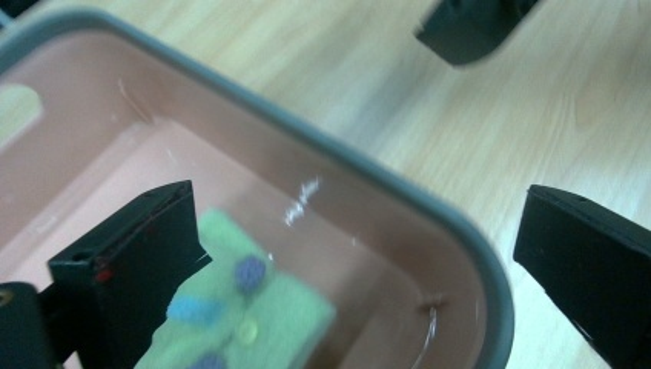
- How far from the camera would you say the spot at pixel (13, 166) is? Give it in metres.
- Roughly 0.202m
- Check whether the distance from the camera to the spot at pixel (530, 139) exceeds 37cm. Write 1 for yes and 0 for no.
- 0
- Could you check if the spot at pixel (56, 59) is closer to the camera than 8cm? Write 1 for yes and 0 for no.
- 0
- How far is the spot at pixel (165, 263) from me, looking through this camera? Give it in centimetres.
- Roughly 6.9cm
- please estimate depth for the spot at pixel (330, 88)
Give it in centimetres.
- Roughly 25.4cm
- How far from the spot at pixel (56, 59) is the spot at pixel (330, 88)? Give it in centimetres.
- Roughly 17.2cm
